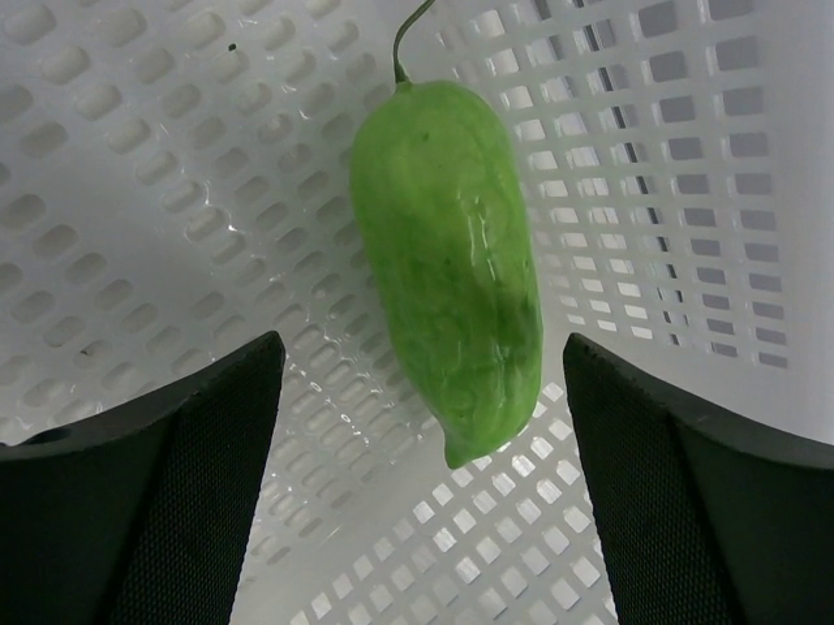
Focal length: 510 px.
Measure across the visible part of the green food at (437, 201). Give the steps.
Physical size ~ 12.6 cm
Edges: (399, 32), (494, 449)
Size in pixels = sqrt((494 - 399)**2 + (449 - 32)**2) = 428 px
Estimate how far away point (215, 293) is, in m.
0.143
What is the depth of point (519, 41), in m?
0.135
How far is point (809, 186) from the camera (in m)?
0.107
